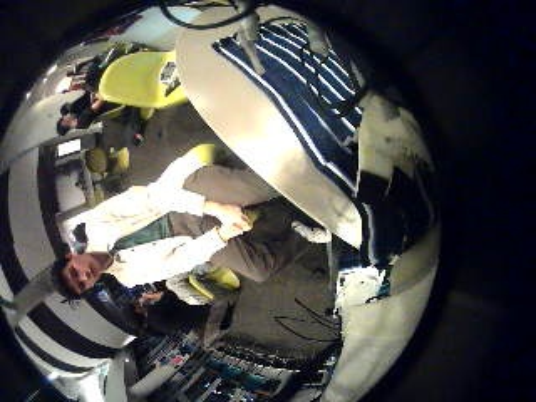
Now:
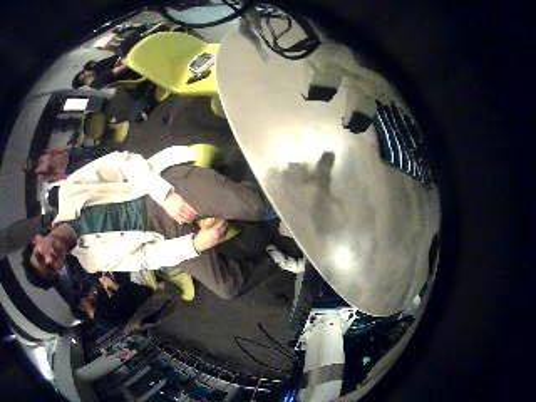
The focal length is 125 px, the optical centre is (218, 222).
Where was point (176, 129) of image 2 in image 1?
[174, 139]
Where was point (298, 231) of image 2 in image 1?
[294, 195]
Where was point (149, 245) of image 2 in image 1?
[180, 248]
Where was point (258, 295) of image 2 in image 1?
[293, 273]
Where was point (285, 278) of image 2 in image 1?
[316, 251]
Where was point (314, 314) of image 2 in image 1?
[342, 274]
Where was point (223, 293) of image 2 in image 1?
[257, 277]
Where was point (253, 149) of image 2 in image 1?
[235, 139]
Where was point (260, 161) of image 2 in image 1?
[243, 147]
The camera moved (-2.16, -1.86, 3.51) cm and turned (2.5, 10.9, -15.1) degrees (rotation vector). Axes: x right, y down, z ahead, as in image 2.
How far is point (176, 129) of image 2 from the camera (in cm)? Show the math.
Same point in image 1: (174, 139)
Lens distortion: too large to triangulate
Estimated depth: about 109.8 cm
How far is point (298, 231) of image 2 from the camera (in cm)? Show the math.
Same point in image 1: (294, 195)
Lens distortion: too large to triangulate
Estimated depth: about 14.4 cm
